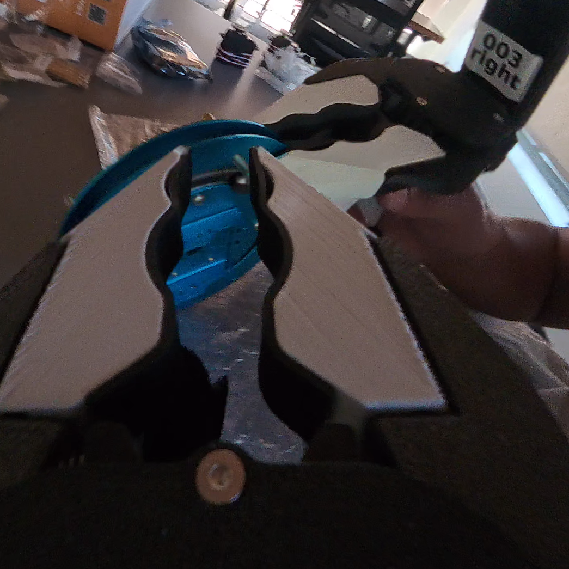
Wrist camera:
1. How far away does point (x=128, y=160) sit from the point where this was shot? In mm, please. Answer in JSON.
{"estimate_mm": 152}
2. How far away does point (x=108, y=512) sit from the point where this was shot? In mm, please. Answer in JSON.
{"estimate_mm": 53}
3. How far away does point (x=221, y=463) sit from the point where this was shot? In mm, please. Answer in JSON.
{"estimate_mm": 58}
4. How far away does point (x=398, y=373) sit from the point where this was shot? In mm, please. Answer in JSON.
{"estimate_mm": 75}
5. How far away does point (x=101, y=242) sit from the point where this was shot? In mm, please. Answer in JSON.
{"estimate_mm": 89}
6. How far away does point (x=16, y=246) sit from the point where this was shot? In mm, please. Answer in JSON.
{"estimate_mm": 216}
